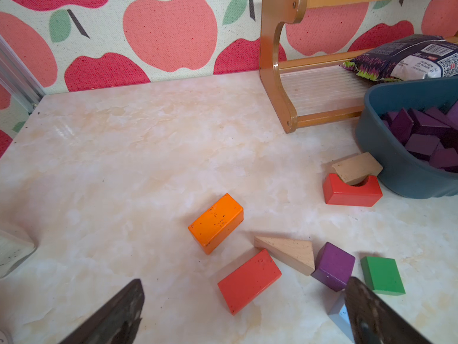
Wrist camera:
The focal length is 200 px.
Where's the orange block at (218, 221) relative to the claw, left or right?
left
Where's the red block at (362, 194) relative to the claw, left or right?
right
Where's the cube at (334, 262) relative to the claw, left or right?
right
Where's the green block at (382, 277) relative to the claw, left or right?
right
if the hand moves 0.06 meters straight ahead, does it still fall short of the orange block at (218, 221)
yes
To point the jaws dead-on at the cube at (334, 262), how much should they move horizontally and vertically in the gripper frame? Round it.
9 centimeters to the right; 7 centimeters down
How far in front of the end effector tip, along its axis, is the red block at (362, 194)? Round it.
14 centimeters
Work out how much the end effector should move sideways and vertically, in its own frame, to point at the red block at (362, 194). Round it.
14 centimeters to the right; 4 centimeters down
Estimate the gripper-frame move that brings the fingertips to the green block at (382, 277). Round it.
14 centimeters to the right; 9 centimeters down; 7 centimeters forward
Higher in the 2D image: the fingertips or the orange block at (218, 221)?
the orange block at (218, 221)
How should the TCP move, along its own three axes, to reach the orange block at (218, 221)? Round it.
3 centimeters to the left; 6 centimeters down; 11 centimeters forward
